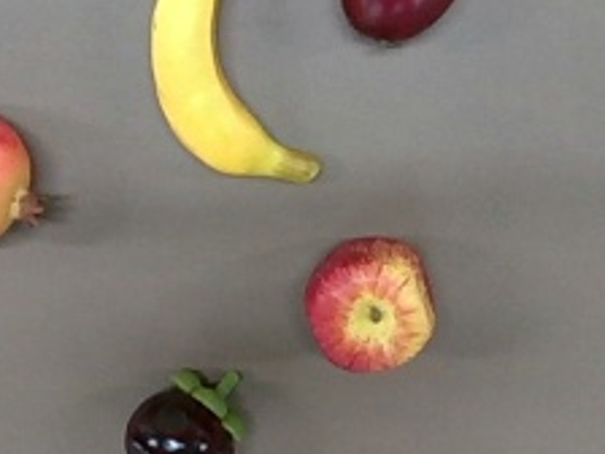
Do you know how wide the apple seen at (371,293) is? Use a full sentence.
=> The real width of the apple seen at (371,293) is roughly 2.6 inches.
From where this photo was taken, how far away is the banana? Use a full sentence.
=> The range from the camera to the banana is 21.4 inches.
